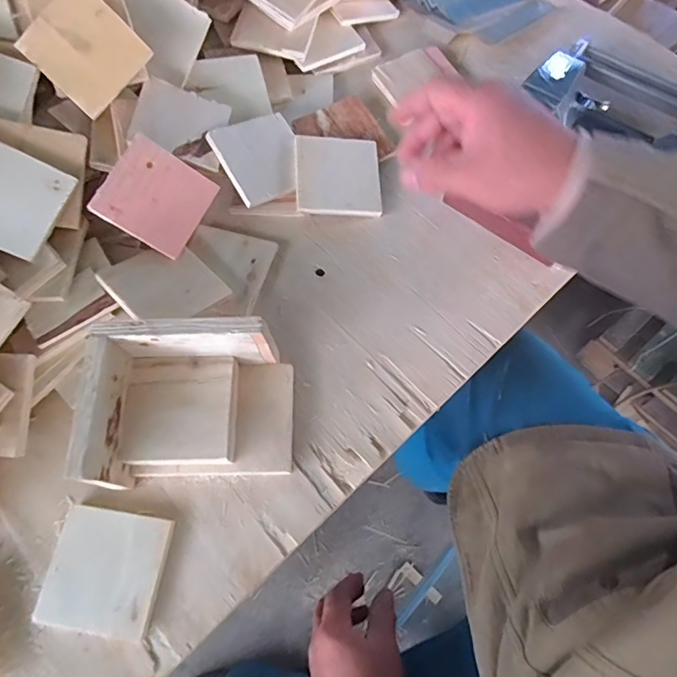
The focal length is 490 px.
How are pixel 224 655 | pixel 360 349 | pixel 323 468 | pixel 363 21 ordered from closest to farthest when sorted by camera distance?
pixel 323 468, pixel 360 349, pixel 363 21, pixel 224 655

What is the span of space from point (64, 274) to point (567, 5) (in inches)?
28.50

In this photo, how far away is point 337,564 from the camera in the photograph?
1.00 meters

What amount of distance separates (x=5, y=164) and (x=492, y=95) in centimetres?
43.9

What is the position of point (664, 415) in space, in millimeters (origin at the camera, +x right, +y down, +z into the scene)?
(691, 163, 1043)

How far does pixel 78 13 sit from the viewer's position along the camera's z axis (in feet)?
1.59

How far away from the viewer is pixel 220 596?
41.3cm

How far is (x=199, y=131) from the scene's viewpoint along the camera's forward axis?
0.54 meters

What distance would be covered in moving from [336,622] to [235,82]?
593 millimetres

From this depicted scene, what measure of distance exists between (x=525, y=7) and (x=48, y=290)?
0.70 m

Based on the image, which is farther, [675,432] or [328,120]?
[675,432]

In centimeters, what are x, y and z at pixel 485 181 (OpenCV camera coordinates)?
(9.9, -10.6, 33.0)

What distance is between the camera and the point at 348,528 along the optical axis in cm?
102.4

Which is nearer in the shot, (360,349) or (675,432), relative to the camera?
(360,349)

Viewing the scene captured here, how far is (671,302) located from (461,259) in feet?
0.73

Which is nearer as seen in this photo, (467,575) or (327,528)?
(467,575)

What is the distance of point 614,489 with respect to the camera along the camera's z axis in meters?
0.47

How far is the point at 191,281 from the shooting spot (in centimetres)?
50.4

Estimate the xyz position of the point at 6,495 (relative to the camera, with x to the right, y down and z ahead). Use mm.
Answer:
(-307, 145, 454)

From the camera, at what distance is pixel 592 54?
0.58 metres

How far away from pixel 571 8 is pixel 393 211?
0.41 meters

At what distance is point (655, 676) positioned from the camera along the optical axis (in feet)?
0.77

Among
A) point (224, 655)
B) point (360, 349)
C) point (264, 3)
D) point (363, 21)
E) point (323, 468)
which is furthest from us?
point (224, 655)
